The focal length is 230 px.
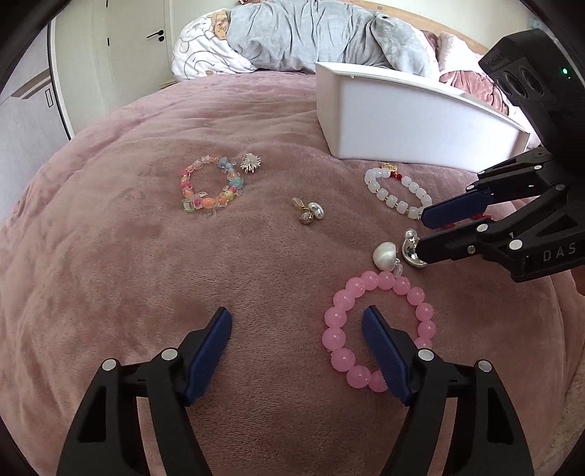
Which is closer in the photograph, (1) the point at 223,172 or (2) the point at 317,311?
(2) the point at 317,311

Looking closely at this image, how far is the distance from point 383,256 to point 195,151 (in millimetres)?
225

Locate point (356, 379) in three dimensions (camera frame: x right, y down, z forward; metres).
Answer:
(0.030, 0.062, 0.094)

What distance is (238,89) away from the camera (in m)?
0.467

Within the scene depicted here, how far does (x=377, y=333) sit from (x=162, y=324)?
0.114 m

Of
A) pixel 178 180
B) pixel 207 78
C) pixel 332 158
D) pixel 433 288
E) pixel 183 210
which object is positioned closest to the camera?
pixel 433 288

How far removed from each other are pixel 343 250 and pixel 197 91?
605 millimetres

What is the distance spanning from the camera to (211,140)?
24.1cm

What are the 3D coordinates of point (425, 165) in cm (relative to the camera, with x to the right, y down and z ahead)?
(15.6, -10.4, 22.0)

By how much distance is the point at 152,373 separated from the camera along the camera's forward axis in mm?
59

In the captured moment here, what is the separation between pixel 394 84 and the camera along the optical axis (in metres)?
0.146

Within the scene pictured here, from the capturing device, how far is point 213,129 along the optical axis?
0.896ft

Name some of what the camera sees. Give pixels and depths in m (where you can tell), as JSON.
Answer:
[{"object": "pink plush blanket", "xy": [146, 256], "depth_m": 0.134}, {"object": "pink bead bracelet", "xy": [342, 335]}, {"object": "multicoloured bracelet", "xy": [210, 188]}, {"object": "small pearl earring", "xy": [311, 211], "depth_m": 0.161}]

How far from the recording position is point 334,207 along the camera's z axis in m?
0.168

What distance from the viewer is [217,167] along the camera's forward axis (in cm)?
20.1

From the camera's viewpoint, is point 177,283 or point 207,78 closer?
point 177,283

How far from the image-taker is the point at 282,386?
0.303 ft

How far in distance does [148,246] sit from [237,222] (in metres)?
0.070
